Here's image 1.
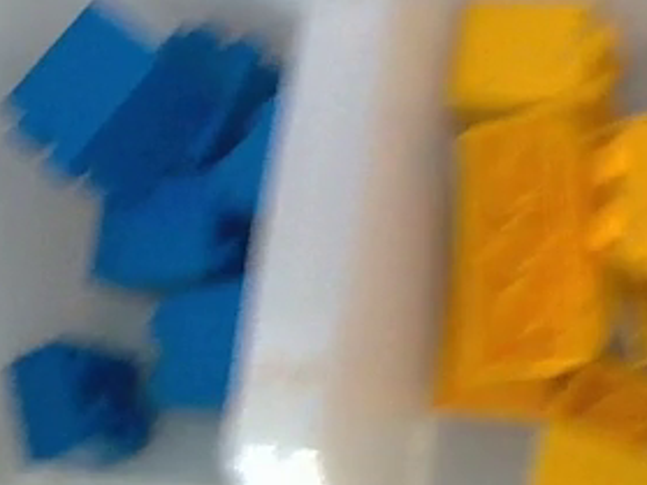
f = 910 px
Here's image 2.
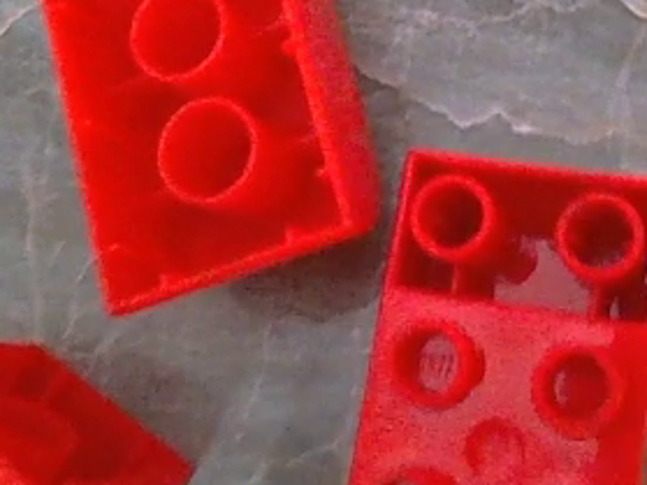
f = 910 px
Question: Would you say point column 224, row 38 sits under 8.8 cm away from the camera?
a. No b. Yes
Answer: a

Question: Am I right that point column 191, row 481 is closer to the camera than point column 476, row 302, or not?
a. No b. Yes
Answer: a

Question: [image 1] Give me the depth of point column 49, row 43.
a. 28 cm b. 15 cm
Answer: a

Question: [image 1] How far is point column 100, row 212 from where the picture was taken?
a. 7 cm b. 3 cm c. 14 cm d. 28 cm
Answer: d

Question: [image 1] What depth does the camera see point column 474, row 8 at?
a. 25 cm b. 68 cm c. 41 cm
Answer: a

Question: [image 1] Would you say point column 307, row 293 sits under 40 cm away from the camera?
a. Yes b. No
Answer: a

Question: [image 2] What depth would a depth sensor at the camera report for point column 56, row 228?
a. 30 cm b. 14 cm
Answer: b

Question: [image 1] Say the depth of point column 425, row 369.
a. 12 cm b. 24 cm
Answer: b

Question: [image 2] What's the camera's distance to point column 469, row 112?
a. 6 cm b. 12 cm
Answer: b

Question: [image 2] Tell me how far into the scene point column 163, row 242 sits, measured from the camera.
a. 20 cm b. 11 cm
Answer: b

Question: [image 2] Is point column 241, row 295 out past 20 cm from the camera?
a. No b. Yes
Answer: a

